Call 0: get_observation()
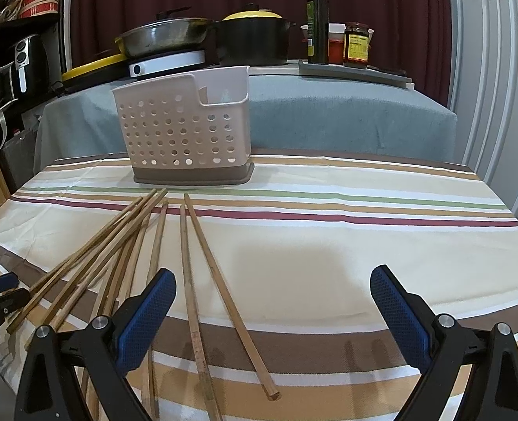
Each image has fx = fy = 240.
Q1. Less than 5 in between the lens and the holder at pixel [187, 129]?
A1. No

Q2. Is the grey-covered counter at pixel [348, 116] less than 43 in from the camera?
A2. Yes

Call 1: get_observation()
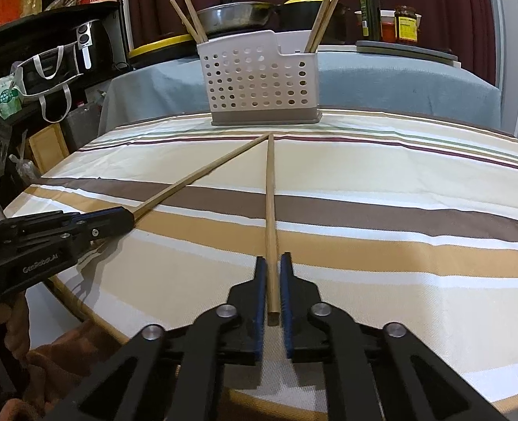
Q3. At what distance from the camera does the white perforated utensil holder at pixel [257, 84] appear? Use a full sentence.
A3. Measured from the camera, the white perforated utensil holder at pixel [257, 84] is 12.8 in away.

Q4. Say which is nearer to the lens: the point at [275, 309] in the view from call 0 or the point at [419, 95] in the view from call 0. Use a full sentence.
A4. Depth-wise, of the point at [275, 309] in the view from call 0 and the point at [419, 95] in the view from call 0, the nearer is the point at [275, 309] in the view from call 0.

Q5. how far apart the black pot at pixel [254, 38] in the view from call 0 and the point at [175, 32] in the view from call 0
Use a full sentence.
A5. Going straight from the black pot at pixel [254, 38] in the view from call 0 to the point at [175, 32] in the view from call 0 covers 8.8 in.

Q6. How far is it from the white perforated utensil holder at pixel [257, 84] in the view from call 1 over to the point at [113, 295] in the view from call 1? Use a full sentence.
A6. A string stretched from the white perforated utensil holder at pixel [257, 84] in the view from call 1 to the point at [113, 295] in the view from call 1 would measure 12.7 in.

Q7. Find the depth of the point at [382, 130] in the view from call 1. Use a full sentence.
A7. The camera is separated from the point at [382, 130] in the view from call 1 by 11.5 in.

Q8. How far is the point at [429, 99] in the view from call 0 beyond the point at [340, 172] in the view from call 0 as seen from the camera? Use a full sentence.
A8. The depth offset of the point at [429, 99] in the view from call 0 relative to the point at [340, 172] in the view from call 0 is 4.5 in.

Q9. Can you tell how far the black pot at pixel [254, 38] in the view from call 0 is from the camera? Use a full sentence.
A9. The estimated depth of the black pot at pixel [254, 38] in the view from call 0 from the camera is 20.5 in.

